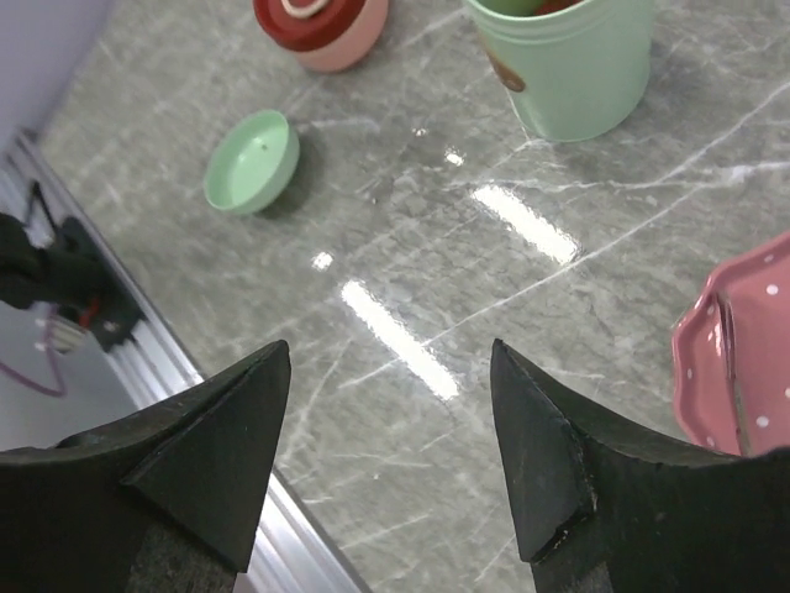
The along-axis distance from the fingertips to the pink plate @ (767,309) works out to 11.2 centimeters.
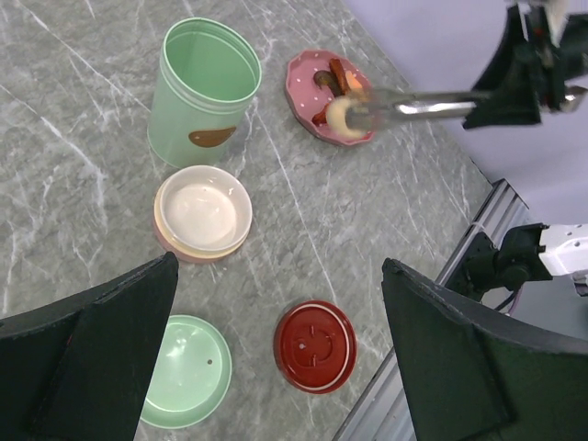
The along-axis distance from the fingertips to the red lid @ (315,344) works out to 9.9 centimeters.
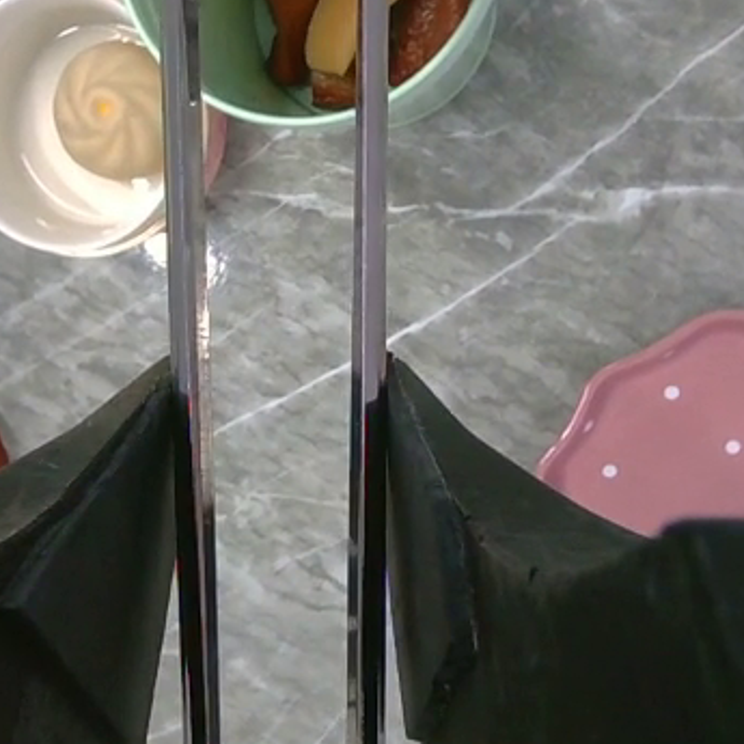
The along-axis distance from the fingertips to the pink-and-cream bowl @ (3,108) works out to 21.6 centimeters.
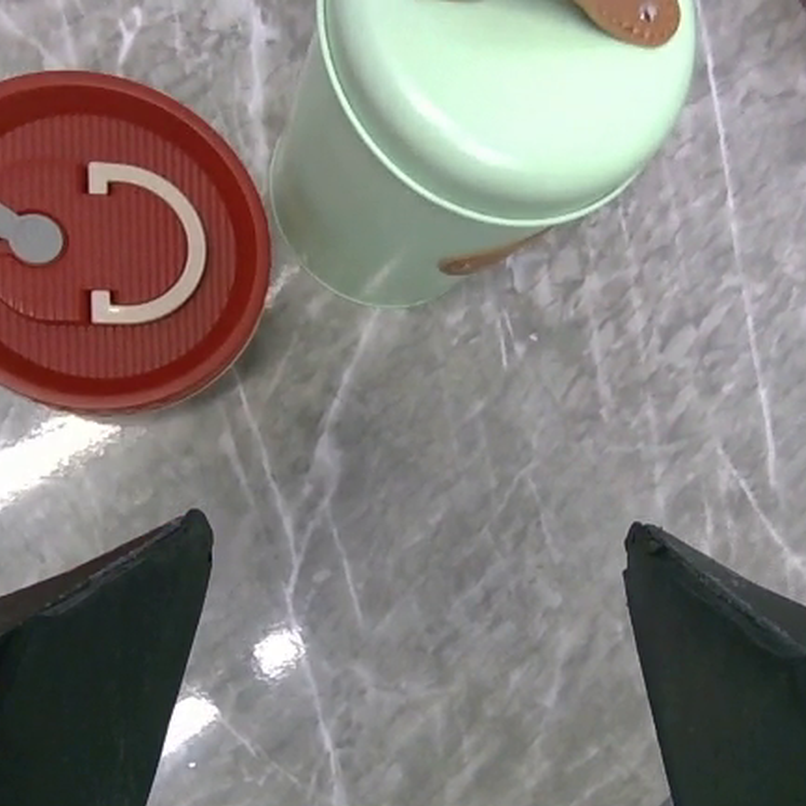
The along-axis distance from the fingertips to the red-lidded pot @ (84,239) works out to 12.8 centimeters.
